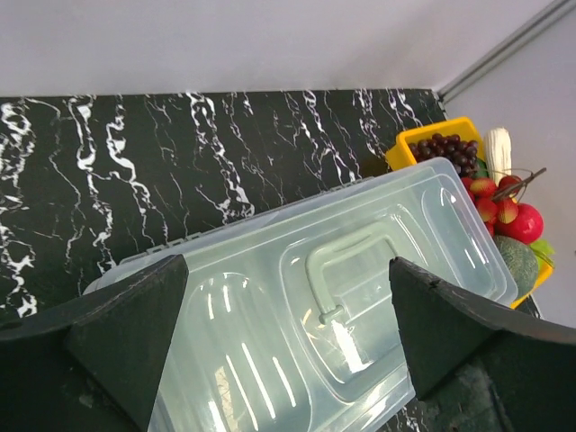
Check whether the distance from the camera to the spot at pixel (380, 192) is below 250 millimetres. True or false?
false
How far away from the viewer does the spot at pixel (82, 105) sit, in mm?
463
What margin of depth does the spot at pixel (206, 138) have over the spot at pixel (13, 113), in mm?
108
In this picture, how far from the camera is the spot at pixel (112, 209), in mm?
438
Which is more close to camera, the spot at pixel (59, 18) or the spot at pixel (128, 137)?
spot at pixel (59, 18)
